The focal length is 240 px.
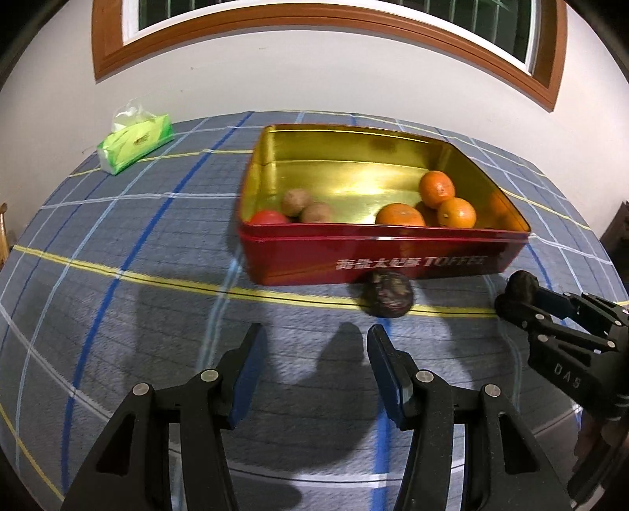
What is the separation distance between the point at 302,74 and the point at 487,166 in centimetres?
48.0

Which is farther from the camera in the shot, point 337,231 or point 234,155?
point 234,155

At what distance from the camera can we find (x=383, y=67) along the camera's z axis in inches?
17.46

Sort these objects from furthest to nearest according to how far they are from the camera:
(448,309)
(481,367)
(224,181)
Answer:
(224,181), (448,309), (481,367)

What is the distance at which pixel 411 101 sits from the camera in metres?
0.51

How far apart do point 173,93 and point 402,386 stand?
2.560ft

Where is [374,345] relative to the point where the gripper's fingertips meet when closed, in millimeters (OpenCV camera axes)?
(26, 0, -30)

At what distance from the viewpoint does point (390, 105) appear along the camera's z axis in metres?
0.53

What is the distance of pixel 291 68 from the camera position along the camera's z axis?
45.4 cm

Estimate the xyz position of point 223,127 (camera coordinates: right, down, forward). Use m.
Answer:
(-0.170, -0.255, 0.368)

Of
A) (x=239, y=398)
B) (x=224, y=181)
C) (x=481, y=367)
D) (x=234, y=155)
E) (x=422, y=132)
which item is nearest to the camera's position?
(x=239, y=398)

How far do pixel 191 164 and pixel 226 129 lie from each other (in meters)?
0.14

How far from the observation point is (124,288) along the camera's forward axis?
14.7 centimetres

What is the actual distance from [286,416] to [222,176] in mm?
247

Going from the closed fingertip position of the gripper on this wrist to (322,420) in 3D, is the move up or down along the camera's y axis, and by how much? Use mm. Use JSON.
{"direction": "down", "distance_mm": 45}

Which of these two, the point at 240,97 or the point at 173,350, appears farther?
the point at 240,97

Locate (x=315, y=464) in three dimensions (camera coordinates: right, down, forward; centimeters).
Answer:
(0.0, 9.9, 9.1)

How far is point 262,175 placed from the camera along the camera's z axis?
0.24 m

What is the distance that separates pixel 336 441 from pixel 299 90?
675 mm

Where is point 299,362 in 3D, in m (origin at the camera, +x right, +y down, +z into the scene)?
(-0.009, 0.054, 0.128)

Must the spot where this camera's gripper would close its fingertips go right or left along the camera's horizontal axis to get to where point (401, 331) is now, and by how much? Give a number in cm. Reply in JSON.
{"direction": "right", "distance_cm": 5.4}

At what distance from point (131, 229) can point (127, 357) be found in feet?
0.45

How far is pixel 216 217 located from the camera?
20.2cm

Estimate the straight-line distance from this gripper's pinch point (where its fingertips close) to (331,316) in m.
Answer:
0.02

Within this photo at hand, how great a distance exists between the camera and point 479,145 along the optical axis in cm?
44.1

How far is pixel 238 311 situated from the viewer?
146mm
